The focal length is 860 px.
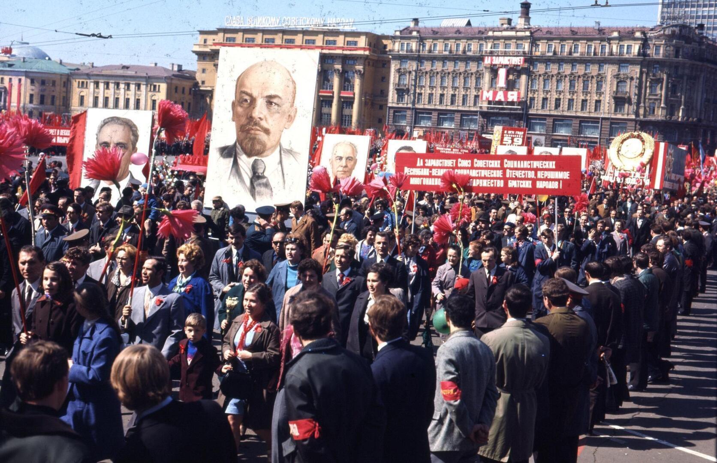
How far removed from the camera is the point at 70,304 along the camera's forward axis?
4727 mm

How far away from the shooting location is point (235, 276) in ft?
25.0

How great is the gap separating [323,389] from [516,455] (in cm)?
166

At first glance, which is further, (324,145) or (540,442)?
(324,145)

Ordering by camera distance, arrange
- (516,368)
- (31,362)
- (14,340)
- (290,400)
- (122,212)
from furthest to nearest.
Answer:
(122,212) > (14,340) > (516,368) > (290,400) > (31,362)

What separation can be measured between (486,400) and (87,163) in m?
3.77

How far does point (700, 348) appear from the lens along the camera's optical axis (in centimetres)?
1113

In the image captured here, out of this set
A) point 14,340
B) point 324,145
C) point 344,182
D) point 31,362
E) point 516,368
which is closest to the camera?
point 31,362

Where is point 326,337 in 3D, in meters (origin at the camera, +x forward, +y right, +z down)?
(3.60, -0.14, 0.45)

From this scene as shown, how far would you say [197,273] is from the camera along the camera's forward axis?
6152 mm

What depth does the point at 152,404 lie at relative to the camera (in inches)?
116

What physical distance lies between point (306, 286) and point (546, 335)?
1646 millimetres

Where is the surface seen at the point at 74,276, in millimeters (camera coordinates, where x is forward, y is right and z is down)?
(5738, -1900, 303)

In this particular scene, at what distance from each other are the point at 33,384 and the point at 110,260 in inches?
140

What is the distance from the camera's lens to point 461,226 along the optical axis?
11.0 meters

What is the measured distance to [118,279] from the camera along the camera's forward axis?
19.9 ft

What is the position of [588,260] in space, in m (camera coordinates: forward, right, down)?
(11.99, 3.21, 0.40)

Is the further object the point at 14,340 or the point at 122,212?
the point at 122,212

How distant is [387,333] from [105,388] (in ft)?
4.80

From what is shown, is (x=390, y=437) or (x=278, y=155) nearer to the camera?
(x=390, y=437)

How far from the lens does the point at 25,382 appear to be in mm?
2887

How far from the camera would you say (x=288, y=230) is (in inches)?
407

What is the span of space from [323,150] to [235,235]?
966 cm
